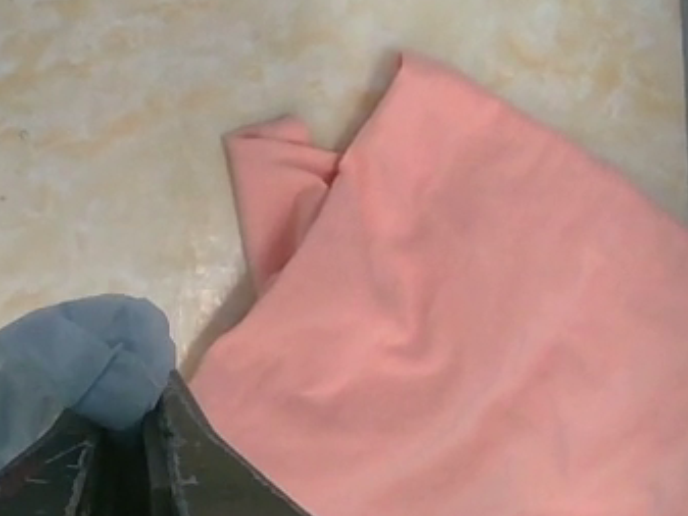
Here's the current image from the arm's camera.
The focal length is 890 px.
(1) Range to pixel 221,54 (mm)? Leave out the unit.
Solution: 384
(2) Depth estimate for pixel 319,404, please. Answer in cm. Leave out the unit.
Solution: 38
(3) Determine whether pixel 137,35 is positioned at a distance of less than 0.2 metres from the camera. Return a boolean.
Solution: False
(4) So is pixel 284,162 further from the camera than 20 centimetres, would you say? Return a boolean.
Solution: True
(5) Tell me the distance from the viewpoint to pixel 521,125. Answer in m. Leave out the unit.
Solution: 0.42
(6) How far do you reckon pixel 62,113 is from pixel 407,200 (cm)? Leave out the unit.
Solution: 15
